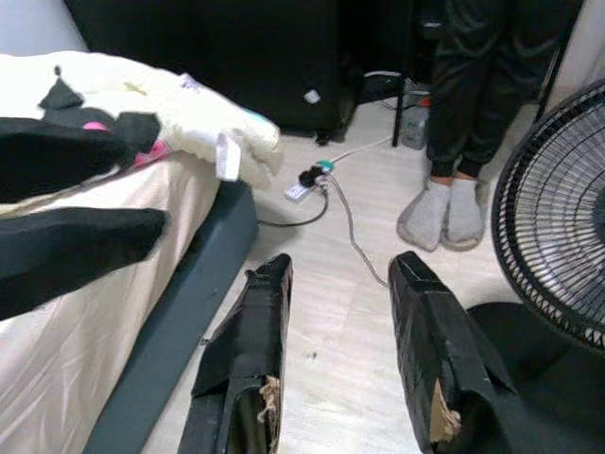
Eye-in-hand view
[request] Compare pixel (133, 67) with pixel (561, 208): which one is closer to the camera? Reply in plain English.
[reply] Of pixel (133, 67) and pixel (561, 208), the one in front from the camera's view is pixel (561, 208).
[request] Distance, pixel (561, 208) to pixel (76, 182) (meters)? Reply in plain English.
[reply] The 3D distance between pixel (561, 208) and pixel (76, 182) comes to 0.500 m.
[request] From where this photo was taken, how far away is pixel (76, 182) (meters)? Reply in plain English.
[reply] The distance from the camera to pixel (76, 182) is 0.149 m.
[request] ok so pixel (129, 300) and pixel (388, 150), which one is further away from the camera in this shot
Reply in plain English.
[reply] Between pixel (129, 300) and pixel (388, 150), the one lying at greater depth is pixel (388, 150).
